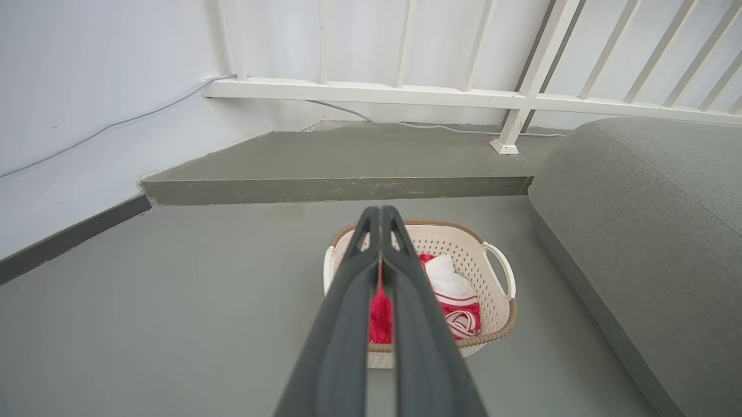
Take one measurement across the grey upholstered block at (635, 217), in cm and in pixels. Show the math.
Real size ~ 47.4 cm
Endpoints: (635, 119), (635, 380)
Apparent size = 380 - 119 = 261 px
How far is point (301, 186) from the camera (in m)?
0.725
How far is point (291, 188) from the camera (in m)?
0.725
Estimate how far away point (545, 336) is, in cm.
53.7
